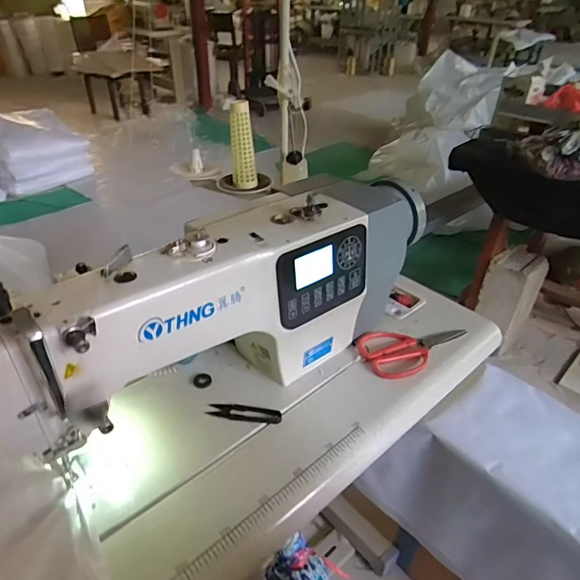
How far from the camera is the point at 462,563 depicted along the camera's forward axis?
904 millimetres

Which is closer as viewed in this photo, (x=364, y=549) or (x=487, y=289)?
(x=364, y=549)

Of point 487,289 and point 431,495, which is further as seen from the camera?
point 487,289

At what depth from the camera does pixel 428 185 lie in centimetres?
263.0

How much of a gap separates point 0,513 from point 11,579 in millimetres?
78

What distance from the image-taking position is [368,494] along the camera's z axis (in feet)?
3.468

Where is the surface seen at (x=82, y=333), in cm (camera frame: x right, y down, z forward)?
(-17.6, 3.7, 37.7)

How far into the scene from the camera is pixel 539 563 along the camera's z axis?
0.760 metres

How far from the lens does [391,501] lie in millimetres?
1004

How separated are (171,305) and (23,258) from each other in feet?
3.363

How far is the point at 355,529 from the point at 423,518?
265 mm

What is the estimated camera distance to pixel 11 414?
0.372 metres

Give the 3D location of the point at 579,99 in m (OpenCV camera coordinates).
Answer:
(1.067, -0.704, 1.642)

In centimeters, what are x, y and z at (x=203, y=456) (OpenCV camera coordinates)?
(-10.6, 20.5, 54.6)

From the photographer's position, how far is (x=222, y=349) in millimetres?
688

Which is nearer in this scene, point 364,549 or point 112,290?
point 112,290

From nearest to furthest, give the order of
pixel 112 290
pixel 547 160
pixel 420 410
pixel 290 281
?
pixel 112 290 → pixel 290 281 → pixel 420 410 → pixel 547 160

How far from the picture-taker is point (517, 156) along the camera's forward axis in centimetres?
147.2

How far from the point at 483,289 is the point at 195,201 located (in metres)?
1.703

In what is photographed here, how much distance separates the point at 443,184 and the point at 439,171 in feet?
0.250

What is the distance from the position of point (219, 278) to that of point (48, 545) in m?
0.302

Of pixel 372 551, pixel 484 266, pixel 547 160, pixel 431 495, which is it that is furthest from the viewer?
pixel 484 266

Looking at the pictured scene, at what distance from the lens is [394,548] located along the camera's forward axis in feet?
3.665
